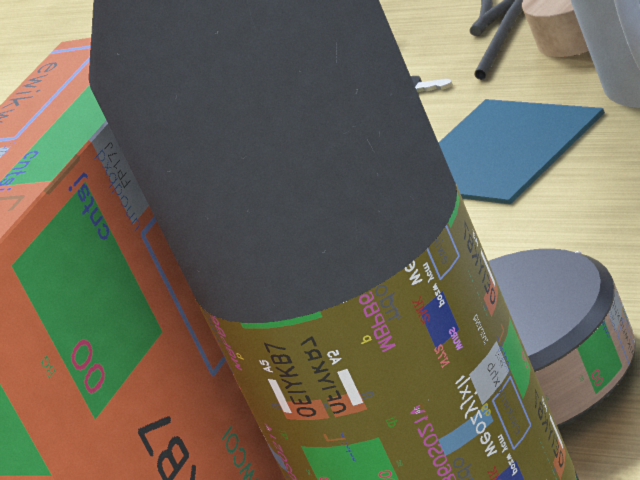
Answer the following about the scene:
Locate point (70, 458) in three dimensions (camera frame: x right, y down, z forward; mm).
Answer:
(-73, 64, 632)

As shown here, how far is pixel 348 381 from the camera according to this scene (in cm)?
64.3

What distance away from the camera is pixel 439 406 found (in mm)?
652

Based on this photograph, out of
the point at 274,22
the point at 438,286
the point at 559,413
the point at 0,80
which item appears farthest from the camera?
the point at 0,80

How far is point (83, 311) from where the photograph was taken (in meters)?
0.641

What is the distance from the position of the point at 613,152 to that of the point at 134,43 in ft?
1.339

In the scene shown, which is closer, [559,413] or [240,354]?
[240,354]

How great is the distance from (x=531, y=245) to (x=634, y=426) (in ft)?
0.502

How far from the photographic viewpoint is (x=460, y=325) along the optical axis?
2.134 feet

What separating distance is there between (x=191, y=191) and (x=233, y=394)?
10.4 cm

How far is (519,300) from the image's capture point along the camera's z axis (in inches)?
32.53

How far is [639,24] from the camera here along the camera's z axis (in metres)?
0.925

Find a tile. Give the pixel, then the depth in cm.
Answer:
(511,145), 100.4 cm

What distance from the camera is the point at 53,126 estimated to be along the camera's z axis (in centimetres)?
66.8

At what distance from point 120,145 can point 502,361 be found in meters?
0.136

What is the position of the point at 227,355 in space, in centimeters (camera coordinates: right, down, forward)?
(-2.9, 3.6, 66.6)

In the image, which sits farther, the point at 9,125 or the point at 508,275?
the point at 508,275

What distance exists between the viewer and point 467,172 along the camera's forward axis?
999 mm
